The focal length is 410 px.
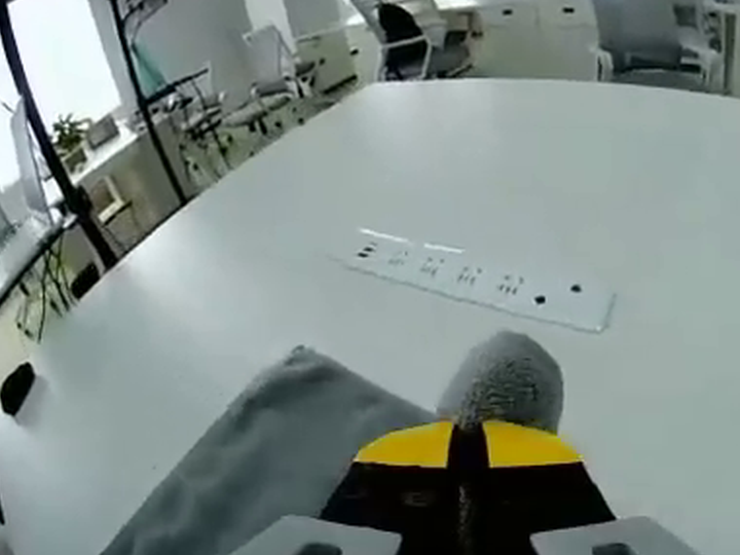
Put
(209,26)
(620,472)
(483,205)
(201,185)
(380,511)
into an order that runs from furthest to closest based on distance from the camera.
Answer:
(209,26), (201,185), (483,205), (620,472), (380,511)

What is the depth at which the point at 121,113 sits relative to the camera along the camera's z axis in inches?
147.67

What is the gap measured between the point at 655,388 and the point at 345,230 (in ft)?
1.24

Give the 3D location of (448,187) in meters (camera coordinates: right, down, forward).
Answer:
(0.098, -0.113, 0.503)

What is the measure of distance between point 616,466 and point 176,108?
97.54 inches

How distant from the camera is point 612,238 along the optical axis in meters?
0.35

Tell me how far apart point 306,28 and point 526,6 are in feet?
8.46

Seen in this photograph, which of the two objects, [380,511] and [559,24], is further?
[559,24]

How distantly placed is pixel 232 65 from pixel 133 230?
8.063 feet

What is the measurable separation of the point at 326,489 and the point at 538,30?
2571 millimetres

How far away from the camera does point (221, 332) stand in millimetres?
430

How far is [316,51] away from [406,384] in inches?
155.62

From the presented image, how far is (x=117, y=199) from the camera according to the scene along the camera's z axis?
11.254ft

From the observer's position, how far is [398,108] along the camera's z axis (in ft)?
2.64

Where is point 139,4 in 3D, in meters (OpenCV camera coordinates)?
(-1.135, -1.151, 1.348)

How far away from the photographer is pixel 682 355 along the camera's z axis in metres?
0.24

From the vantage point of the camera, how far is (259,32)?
2952mm

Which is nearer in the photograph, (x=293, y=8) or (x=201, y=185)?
(x=201, y=185)

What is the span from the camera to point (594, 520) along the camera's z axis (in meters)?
0.06

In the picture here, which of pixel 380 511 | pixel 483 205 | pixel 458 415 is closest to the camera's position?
pixel 380 511

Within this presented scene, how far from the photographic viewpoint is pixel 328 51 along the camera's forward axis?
3607 mm

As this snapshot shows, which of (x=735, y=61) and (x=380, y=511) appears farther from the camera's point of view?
(x=735, y=61)

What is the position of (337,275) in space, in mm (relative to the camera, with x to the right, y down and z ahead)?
(-34, -2, 440)
